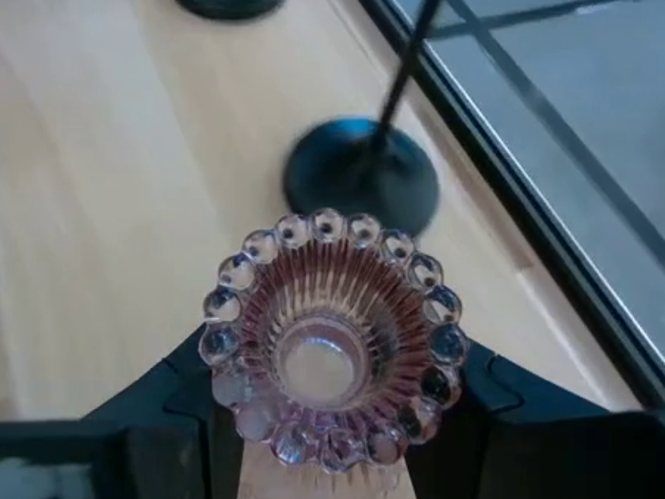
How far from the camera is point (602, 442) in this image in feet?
0.15

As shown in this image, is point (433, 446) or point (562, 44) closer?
point (433, 446)

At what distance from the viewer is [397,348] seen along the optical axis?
0.08m

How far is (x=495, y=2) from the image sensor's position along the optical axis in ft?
6.62

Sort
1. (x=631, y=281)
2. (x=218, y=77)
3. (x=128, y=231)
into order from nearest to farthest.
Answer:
(x=128, y=231), (x=218, y=77), (x=631, y=281)

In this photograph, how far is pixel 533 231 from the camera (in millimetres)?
401

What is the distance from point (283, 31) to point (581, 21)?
222.6 cm

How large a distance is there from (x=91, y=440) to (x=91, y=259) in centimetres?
16.6

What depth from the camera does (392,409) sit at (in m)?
0.07

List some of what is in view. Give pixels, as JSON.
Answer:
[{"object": "pink glass holder", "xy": [322, 346]}]

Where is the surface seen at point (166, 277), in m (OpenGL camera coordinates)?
(-0.065, -0.011, -0.181)

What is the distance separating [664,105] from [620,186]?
0.49 m

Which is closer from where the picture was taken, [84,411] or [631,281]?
[84,411]

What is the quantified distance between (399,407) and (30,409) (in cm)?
14.0

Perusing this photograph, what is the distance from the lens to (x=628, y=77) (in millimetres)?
1931

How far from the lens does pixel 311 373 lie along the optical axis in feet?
0.26

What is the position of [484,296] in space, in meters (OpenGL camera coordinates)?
(0.061, -0.019, -0.204)

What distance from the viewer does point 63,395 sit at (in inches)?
6.08
